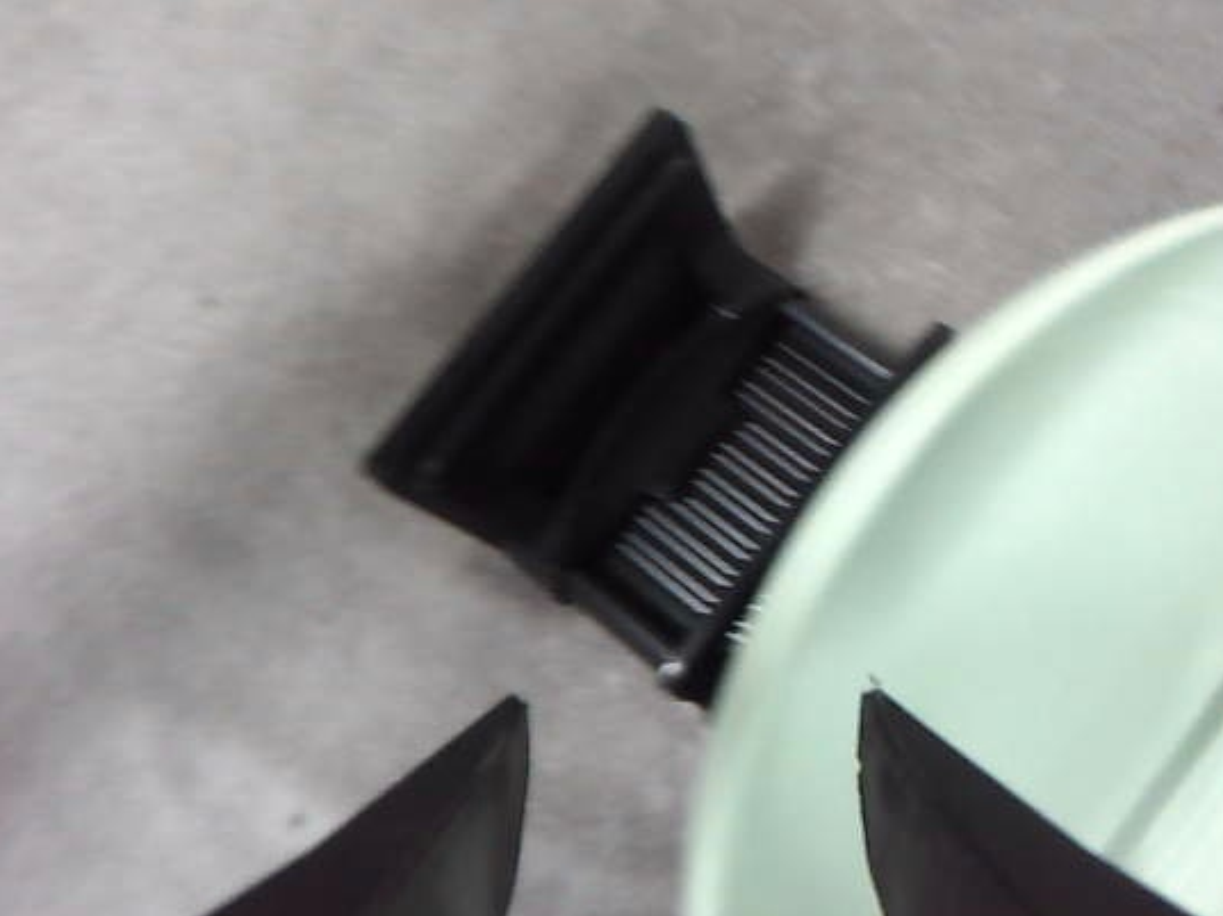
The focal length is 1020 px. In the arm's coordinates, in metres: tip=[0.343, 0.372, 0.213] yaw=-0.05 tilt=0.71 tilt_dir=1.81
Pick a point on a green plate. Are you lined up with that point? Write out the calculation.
Green plate: pixel (1080, 579)
Spot straight below the gripper: (729, 739)
Offset right in the picture ≈ 0.056 m
Offset up in the picture ≈ 0.035 m
Picture right, in the arm's axes = (cos(yaw), sin(yaw)) = (cos(-0.05), sin(-0.05)) = (0.999, -0.050)
Picture up, in the arm's axes = (-sin(yaw), cos(yaw)) = (0.050, 0.999)
Move = offset right × picture right + offset up × picture up = 0.056 × (0.999, -0.050) + 0.035 × (0.050, 0.999) = (0.058, 0.032) m
Target = tip + move = (0.343, 0.372) + (0.058, 0.032) = (0.401, 0.404) m
Length of the move = √(0.058² + 0.032²) = 0.066 m
Lined up (within 0.02 m)? 0.066 ≥ 0.02, so no
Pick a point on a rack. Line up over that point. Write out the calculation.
Rack: pixel (600, 415)
Spot straight below the gripper: (729, 739)
Offset right in the picture ≈ -0.058 m
Offset up in the picture ≈ 0.094 m
Picture right, in the arm's axes = (cos(yaw), sin(yaw)) = (cos(-0.05), sin(-0.05)) = (0.999, -0.050)
Picture up, in the arm's axes = (-sin(yaw), cos(yaw)) = (0.050, 0.999)
Move = offset right × picture right + offset up × picture up = -0.058 × (0.999, -0.050) + 0.094 × (0.050, 0.999) = (-0.053, 0.097) m
Target = tip + move = (0.343, 0.372) + (-0.053, 0.097) = (0.290, 0.469) m
Length of the move = √((-0.053)² + 0.097²) = 0.111 m
Lined up before moving (within 0.02 m)? 0.111 ≥ 0.02, so no
